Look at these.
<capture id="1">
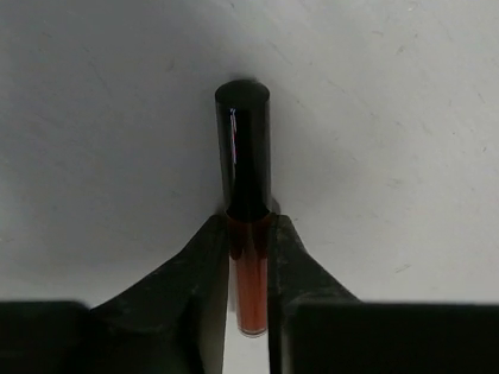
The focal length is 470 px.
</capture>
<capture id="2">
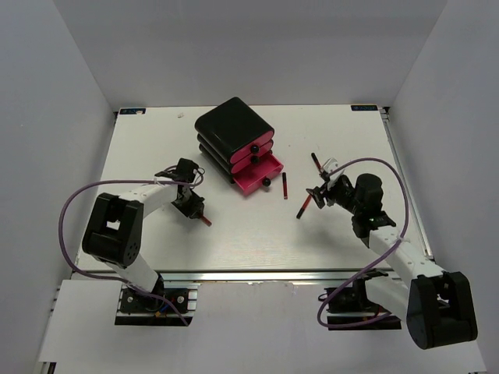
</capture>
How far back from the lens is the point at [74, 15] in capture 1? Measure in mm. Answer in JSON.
{"estimate_mm": 98}
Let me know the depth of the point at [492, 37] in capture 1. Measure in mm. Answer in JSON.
{"estimate_mm": 115}
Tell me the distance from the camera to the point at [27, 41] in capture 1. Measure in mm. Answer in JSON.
{"estimate_mm": 100}
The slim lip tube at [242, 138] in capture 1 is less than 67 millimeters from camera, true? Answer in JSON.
{"estimate": false}
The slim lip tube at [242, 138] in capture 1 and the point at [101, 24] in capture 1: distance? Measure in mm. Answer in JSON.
{"estimate_mm": 41}
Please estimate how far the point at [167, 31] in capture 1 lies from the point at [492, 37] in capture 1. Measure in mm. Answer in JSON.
{"estimate_mm": 82}
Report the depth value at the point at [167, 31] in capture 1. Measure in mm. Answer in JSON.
{"estimate_mm": 103}
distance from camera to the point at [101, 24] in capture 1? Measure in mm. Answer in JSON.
{"estimate_mm": 100}
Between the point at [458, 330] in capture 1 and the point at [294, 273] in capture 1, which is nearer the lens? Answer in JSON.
{"estimate": "point at [458, 330] in capture 1"}
